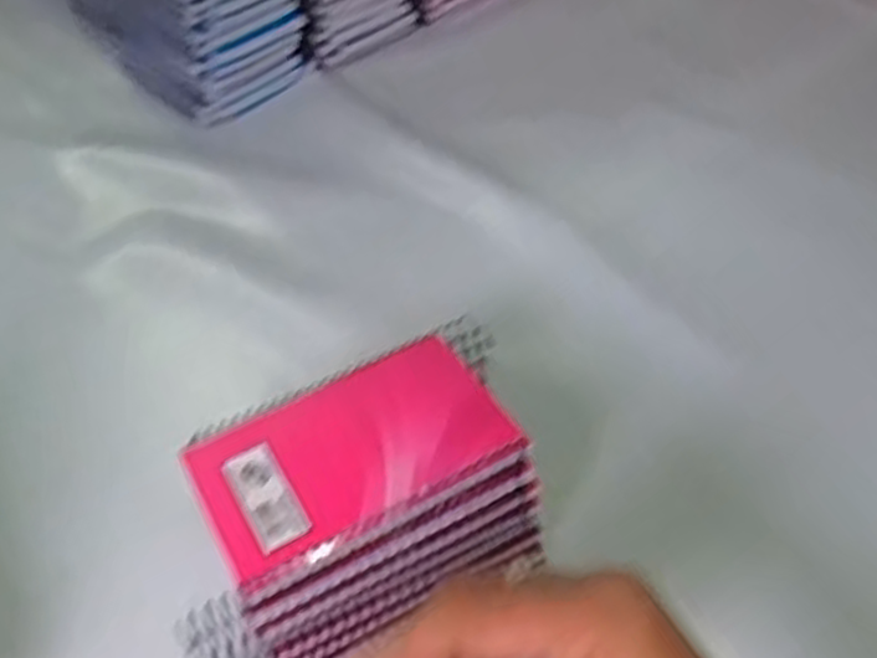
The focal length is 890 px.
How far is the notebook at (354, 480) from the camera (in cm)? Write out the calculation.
Opposite edges: (209, 526), (494, 396)
True size ≈ 13.4 cm
Apparent size = √((494 - 209)² + (526 - 396)²) = 313 px
Distance = focal length × true size / apparent size = 890 × 13.4 / 313 = 38.1 cm
